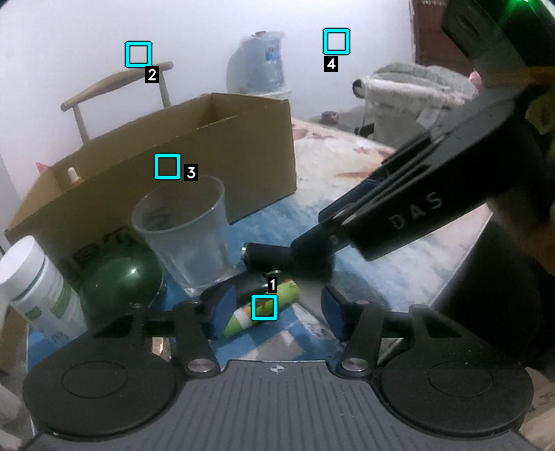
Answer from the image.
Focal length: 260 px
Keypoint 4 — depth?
around 169.4 cm
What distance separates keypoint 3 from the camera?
around 20.0 cm
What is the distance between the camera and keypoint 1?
around 17.7 cm
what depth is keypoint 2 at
around 109.8 cm
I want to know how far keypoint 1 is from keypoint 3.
around 13.9 cm
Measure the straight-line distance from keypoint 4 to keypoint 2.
around 152.6 cm
